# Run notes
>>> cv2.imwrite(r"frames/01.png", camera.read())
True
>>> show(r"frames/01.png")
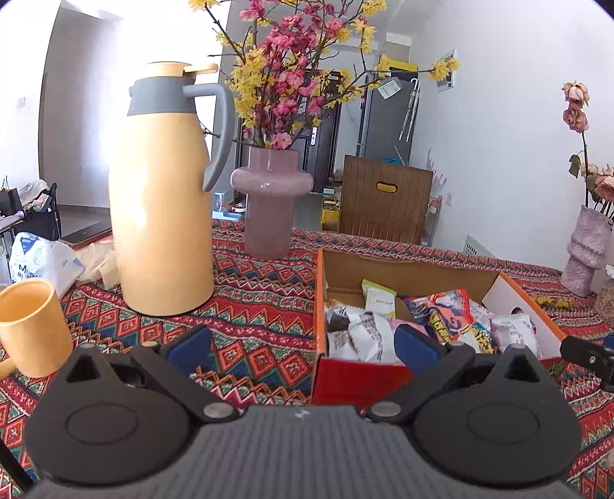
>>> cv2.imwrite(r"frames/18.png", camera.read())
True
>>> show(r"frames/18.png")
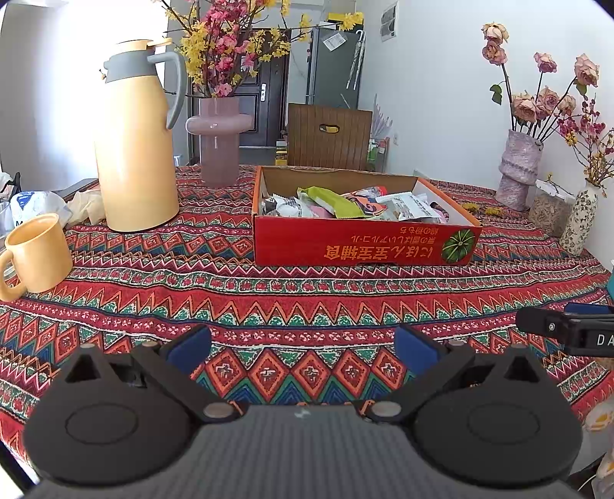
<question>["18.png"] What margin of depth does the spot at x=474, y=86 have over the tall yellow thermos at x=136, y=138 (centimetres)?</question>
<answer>approx. 63.9 cm</answer>
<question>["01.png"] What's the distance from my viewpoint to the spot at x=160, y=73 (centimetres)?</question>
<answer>approx. 24.1 cm</answer>
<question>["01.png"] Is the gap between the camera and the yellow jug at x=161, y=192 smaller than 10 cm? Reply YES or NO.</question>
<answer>NO</answer>
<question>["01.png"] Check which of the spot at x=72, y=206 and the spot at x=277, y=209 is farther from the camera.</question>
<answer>the spot at x=72, y=206</answer>
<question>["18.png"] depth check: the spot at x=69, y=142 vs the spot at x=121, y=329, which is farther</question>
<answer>the spot at x=69, y=142</answer>
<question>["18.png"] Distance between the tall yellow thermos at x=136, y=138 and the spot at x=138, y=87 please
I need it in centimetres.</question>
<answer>approx. 8.1 cm</answer>
